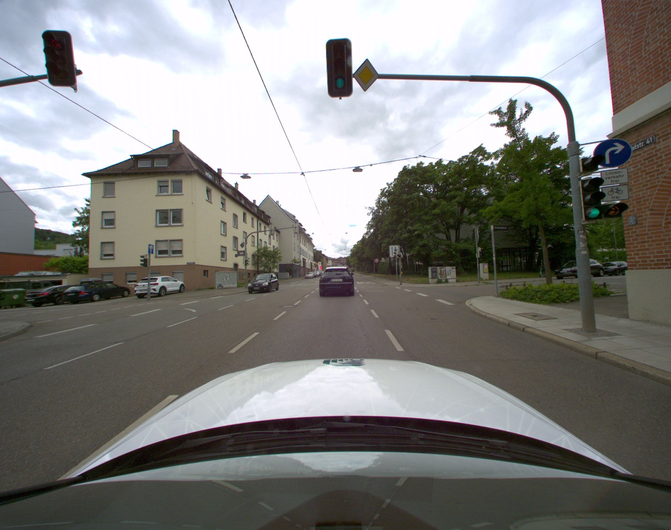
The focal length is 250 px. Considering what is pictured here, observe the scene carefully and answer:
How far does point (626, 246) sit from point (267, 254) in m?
37.6

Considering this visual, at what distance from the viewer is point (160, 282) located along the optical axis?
1917 cm

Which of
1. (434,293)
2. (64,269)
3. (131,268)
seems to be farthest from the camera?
(64,269)

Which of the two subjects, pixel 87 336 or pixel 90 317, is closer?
pixel 87 336

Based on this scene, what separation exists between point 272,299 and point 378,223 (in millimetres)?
26859

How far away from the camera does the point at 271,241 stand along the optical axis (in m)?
49.0

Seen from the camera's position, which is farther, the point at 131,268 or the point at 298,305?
the point at 131,268

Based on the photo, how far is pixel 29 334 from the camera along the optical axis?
735 cm

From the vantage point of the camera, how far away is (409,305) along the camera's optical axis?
9671 mm

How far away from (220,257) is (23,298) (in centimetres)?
1450

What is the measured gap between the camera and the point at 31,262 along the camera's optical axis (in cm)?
2923

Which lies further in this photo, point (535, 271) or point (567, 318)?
point (535, 271)

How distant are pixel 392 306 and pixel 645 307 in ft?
20.3

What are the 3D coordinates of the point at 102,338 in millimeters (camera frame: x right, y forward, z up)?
(-6064, 6398, -1874)

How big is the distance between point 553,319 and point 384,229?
24724 millimetres

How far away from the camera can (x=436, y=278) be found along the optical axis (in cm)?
2238

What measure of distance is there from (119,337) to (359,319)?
6.32m

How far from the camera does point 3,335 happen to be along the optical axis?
671cm

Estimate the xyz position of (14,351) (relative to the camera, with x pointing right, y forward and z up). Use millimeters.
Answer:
(-7273, 5601, -1937)

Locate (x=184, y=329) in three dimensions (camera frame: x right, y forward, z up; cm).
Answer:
(-424, 683, -178)

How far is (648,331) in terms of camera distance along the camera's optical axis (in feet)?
15.6

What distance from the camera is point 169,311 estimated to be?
10.4 metres

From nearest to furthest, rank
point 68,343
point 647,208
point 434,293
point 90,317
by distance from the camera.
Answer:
point 647,208, point 68,343, point 90,317, point 434,293
